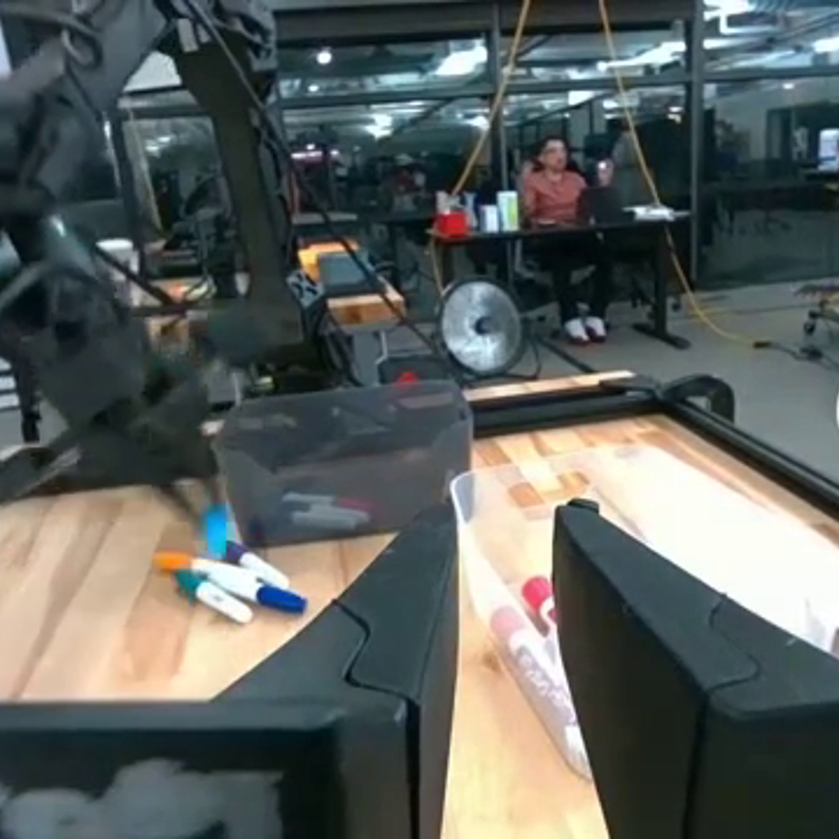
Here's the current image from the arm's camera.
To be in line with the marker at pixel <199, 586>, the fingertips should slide 17.5 cm left.
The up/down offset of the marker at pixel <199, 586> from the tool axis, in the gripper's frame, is 22.7 cm down.
